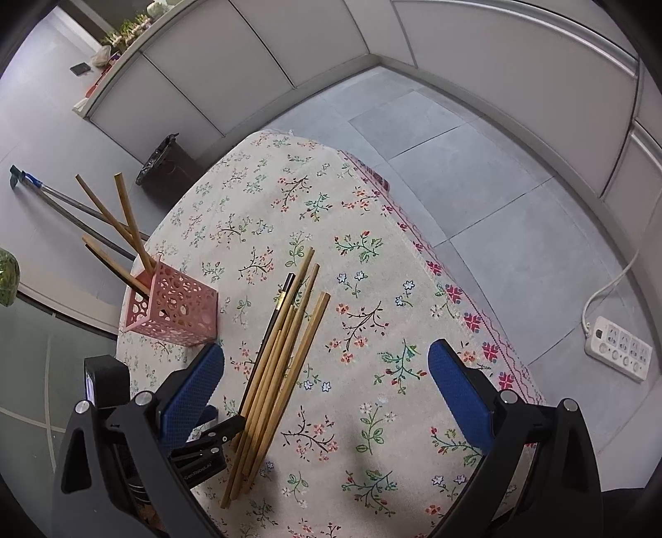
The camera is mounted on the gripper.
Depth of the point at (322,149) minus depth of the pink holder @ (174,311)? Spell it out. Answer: Five inches
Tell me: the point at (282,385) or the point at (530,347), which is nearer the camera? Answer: The point at (282,385)
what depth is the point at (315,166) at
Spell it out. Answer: Thirteen inches
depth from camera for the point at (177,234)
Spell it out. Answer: Seventeen inches
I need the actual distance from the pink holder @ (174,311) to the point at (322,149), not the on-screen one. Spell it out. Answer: Twelve inches
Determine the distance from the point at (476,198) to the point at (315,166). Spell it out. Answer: Fifteen inches
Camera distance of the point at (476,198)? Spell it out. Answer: Nineteen inches
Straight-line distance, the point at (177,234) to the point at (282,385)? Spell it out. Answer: Fifteen inches
